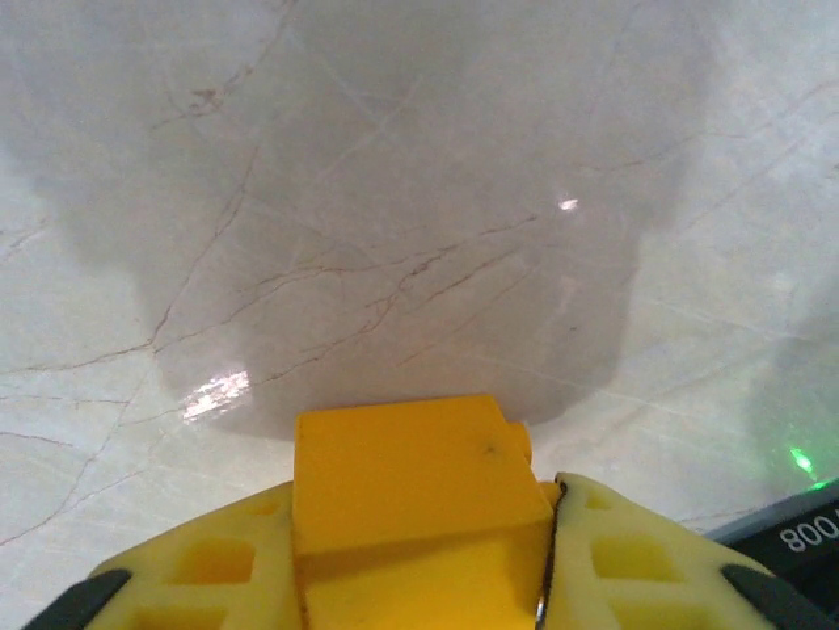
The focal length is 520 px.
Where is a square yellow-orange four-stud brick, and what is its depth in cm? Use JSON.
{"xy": [424, 512], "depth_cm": 7.6}
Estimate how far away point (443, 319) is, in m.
0.09
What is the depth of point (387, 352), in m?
0.10
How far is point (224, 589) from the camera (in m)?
0.06
